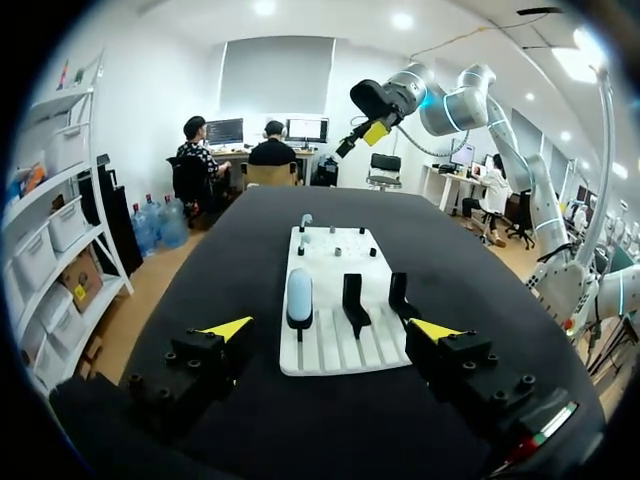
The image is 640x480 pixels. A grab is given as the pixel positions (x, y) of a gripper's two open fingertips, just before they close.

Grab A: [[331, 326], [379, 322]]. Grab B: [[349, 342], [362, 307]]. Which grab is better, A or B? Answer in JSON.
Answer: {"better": "A", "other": "finger_hits_object"}

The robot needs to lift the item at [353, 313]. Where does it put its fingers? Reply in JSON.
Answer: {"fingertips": [[334, 312], [371, 310]]}

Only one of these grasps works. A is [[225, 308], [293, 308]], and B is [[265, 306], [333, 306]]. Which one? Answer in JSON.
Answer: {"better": "B", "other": "finger_hits_object"}

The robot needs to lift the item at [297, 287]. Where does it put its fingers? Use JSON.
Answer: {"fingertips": [[277, 306], [322, 307]]}

